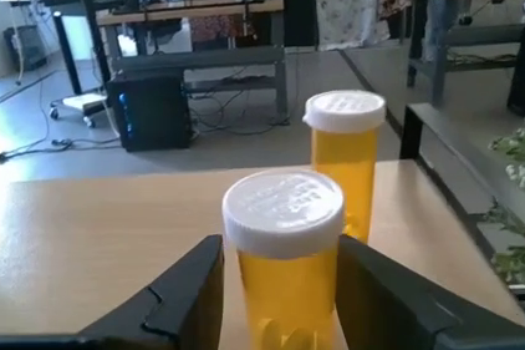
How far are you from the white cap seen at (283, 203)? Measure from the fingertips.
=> ~2.2 cm
